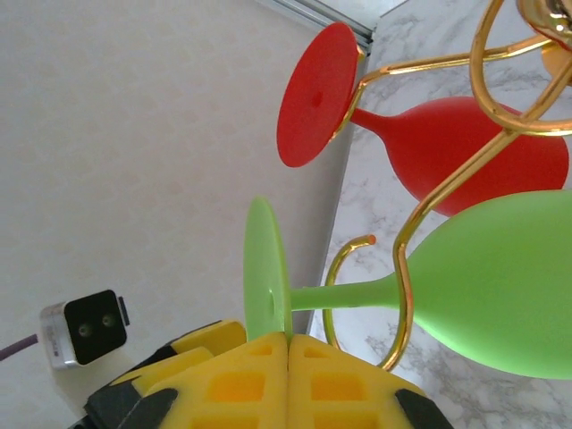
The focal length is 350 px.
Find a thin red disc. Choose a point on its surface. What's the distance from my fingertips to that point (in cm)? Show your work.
Where the fingertips would meet: pixel (288, 353), depth: about 9.3 cm
Thin red disc: pixel (316, 98), depth: about 18.8 cm
Forward = object depth - fingertip depth = 18.8 - 9.3 = 9.5 cm
Right of the fingertips: about 1.6 cm
Down from the fingertips: about -9.9 cm
Total distance = sqrt(forward^2 + right^2 + down^2) = sqrt(9.5^2 + 1.6^2 + (-9.9)^2) = 13.8 cm
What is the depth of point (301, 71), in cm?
20.3
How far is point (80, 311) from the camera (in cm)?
22.1
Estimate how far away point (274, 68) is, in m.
0.705
